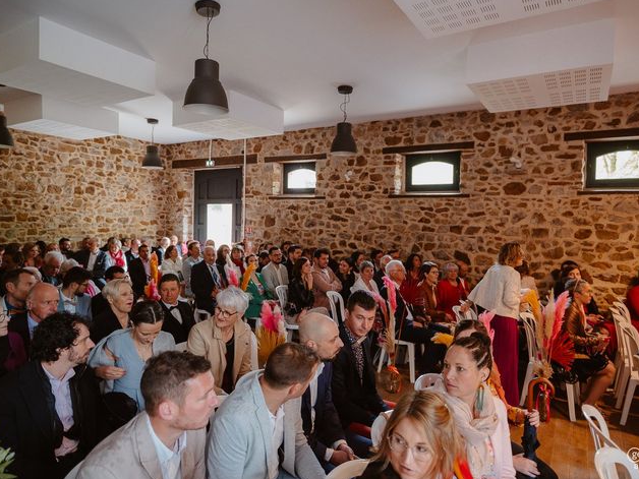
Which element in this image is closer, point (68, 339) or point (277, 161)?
point (68, 339)

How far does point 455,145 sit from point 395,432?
18.6ft

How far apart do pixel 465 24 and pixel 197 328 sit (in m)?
2.68

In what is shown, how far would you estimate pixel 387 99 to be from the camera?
5.75 m

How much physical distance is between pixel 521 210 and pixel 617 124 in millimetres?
1498

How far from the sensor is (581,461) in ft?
9.72

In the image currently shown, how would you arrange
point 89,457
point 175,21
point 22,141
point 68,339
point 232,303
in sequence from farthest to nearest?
point 22,141, point 175,21, point 232,303, point 68,339, point 89,457

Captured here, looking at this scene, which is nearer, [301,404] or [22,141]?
[301,404]

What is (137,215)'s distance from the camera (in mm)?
9458

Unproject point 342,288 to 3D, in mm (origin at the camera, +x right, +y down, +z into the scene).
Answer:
(320, 684, 5788)

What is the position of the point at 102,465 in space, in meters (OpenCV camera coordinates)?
(-0.66, 0.69, 1.25)

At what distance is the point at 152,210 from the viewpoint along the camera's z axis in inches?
385

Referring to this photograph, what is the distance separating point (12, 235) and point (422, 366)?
286 inches

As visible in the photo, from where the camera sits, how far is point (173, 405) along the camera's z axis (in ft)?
4.56

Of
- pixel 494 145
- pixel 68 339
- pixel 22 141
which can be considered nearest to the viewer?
pixel 68 339

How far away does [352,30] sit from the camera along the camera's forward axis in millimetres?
3637

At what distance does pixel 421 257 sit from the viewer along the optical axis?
21.6 feet

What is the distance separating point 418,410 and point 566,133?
5442mm

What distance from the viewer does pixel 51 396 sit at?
181 centimetres

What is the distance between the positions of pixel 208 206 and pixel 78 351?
26.1 ft

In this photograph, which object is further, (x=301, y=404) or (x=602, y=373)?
(x=602, y=373)

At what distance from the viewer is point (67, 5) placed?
328 centimetres

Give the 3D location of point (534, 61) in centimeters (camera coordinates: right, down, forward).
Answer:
(181, -150, 350)
